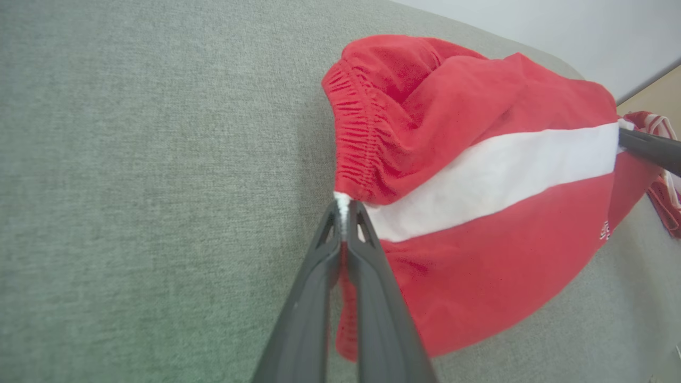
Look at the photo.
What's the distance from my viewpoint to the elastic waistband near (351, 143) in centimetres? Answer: The camera is 11.1 cm from the elastic waistband near (351, 143).
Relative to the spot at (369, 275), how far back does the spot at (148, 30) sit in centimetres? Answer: Close to 7.5 cm.
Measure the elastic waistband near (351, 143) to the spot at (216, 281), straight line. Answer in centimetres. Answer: Best guess: 8.1 cm.
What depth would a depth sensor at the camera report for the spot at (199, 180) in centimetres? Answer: It's roughly 11.9 cm from the lens.
